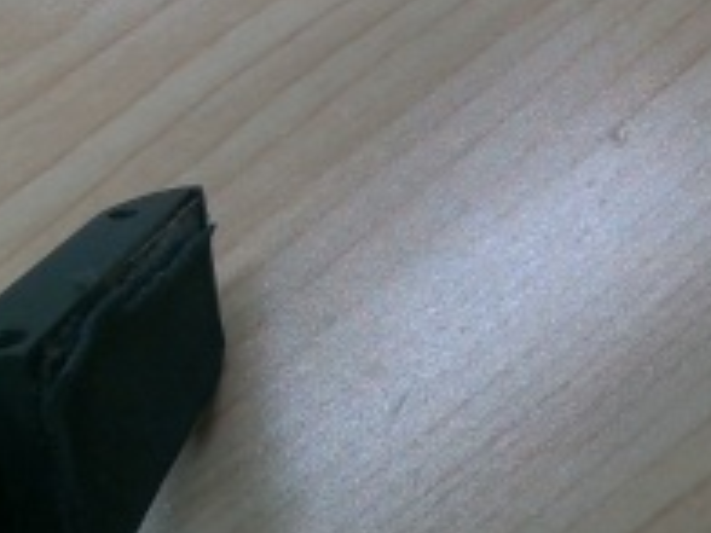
Behind the spot at [466, 444], at a greater camera distance, sits the spot at [56, 88], by 29 mm.
Checking the spot at [194, 288] against the spot at [34, 161], the one with less depth is the spot at [194, 288].
The camera is separated from the spot at [397, 484] by 97 mm.
The scene depth at the spot at [593, 484] is 94 mm.
A straight line from the spot at [34, 161] to the spot at [466, 444] would be 75 mm long.
Seen from the camera, the spot at [179, 251] lies at a depth of 88 mm.
